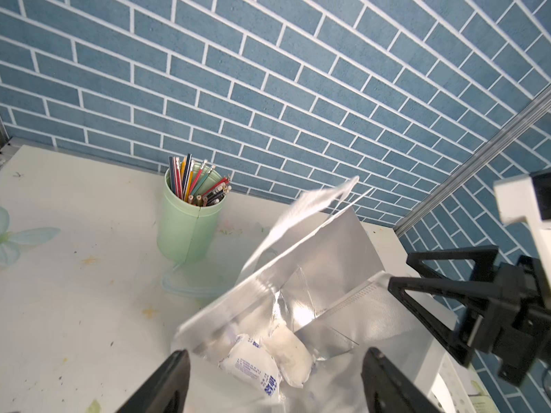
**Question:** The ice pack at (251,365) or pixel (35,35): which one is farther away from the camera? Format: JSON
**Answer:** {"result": "pixel (35,35)"}

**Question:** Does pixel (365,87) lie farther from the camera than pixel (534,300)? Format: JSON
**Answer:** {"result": true}

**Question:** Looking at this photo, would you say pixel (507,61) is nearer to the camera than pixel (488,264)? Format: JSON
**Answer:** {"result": false}

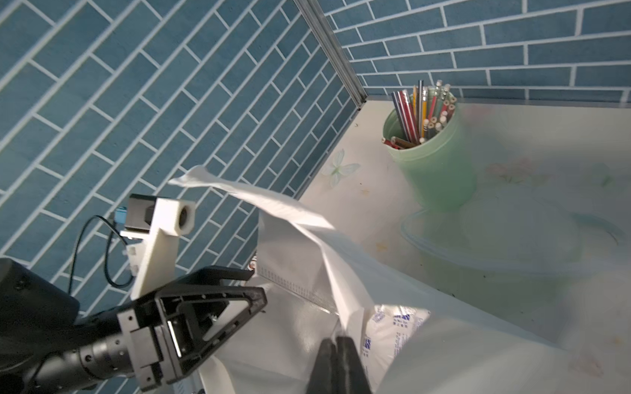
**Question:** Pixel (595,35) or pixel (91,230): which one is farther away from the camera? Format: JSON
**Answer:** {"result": "pixel (91,230)"}

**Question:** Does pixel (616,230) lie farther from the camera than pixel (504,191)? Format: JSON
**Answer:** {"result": false}

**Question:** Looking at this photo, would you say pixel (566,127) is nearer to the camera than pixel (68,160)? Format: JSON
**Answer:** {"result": true}

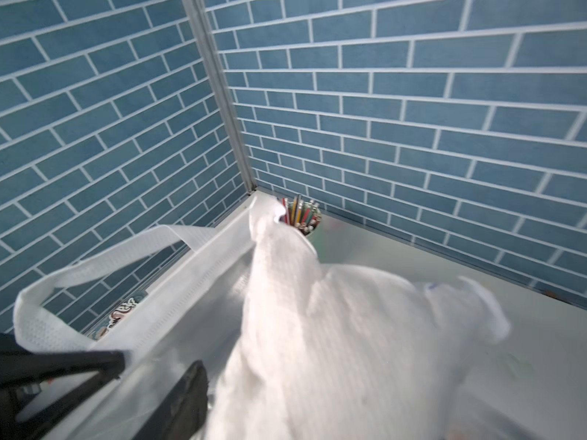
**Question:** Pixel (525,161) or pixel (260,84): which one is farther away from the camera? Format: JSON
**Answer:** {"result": "pixel (260,84)"}

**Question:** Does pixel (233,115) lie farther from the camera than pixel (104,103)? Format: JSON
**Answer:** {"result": true}

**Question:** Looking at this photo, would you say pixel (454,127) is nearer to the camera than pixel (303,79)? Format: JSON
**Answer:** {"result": true}

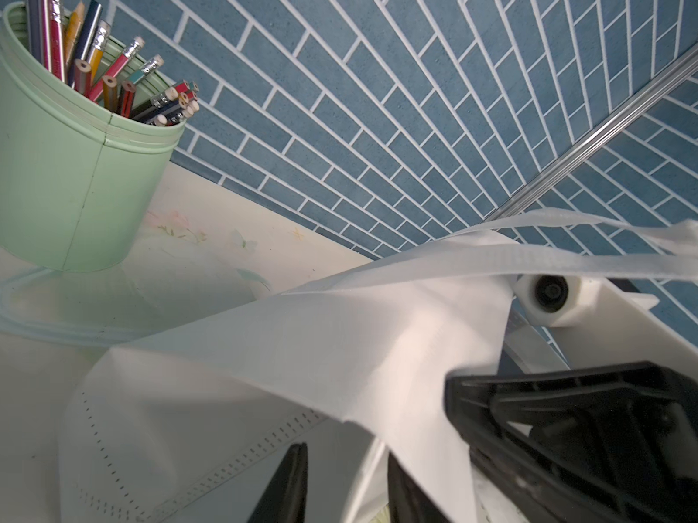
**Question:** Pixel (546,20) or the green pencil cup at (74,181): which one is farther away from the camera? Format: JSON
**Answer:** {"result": "pixel (546,20)"}

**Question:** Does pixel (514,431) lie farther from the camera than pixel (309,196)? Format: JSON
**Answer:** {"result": false}

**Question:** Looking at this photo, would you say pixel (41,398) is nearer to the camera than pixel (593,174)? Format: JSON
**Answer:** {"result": true}

